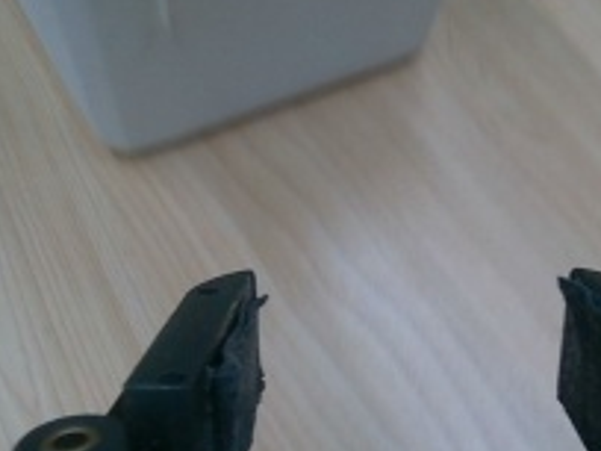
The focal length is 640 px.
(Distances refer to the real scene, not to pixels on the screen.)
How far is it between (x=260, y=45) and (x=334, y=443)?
147mm

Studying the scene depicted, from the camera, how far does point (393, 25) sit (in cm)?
27.7

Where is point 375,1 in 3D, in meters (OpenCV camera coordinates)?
(0.031, -0.089, 0.260)

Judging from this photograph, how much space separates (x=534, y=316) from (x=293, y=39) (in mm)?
143

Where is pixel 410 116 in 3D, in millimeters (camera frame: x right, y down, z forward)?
(50, -49, 290)

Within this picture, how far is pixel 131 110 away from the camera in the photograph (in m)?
0.240

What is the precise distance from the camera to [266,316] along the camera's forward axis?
23.4 centimetres

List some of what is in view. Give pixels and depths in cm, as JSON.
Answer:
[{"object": "box", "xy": [234, 10], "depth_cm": 22.7}]

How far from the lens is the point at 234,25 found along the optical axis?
0.232 m

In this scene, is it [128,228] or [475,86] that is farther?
[475,86]

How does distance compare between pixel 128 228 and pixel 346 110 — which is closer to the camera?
pixel 128 228

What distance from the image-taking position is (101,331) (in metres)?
0.227

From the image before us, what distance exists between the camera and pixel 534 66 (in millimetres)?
314

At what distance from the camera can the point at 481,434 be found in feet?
0.712

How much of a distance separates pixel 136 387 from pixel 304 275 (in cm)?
17.5

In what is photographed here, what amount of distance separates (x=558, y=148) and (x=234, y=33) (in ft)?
0.506

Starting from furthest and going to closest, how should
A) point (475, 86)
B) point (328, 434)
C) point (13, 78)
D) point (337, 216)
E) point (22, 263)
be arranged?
point (475, 86) > point (13, 78) > point (337, 216) > point (22, 263) > point (328, 434)

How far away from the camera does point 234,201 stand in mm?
259
